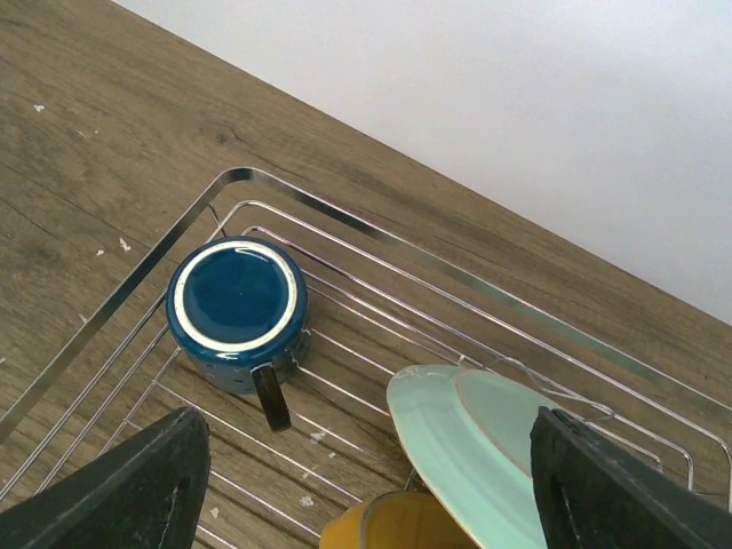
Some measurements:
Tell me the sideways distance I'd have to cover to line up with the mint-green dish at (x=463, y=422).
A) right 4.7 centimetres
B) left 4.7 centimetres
A) right 4.7 centimetres
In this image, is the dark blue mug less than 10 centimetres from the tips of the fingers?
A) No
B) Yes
A) No
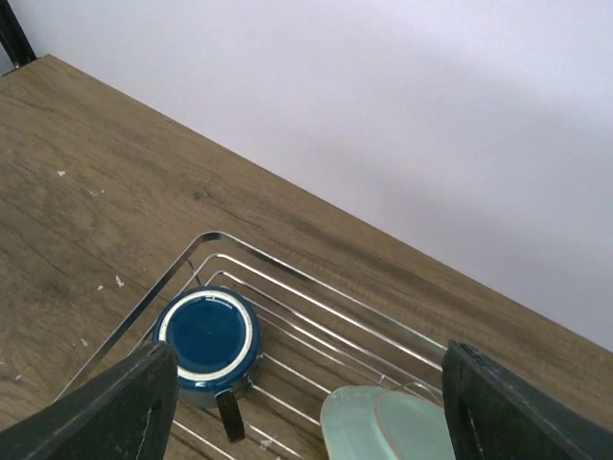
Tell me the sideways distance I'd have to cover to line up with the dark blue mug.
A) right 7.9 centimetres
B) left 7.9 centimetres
B) left 7.9 centimetres
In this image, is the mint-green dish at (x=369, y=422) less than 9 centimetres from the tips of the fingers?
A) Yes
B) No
B) No
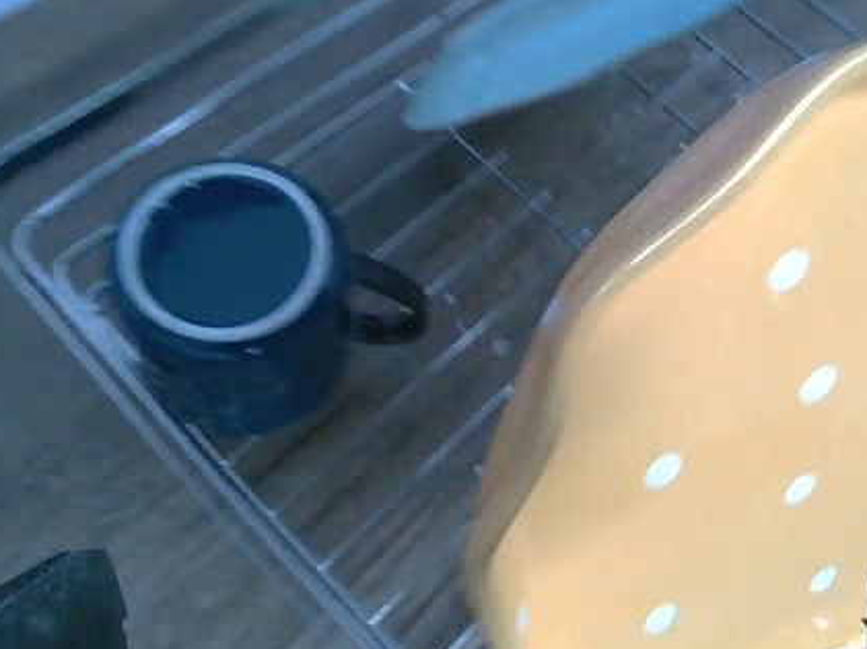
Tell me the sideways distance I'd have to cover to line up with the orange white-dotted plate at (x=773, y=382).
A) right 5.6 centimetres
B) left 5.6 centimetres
A) right 5.6 centimetres
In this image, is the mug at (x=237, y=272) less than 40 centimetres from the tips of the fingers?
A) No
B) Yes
B) Yes
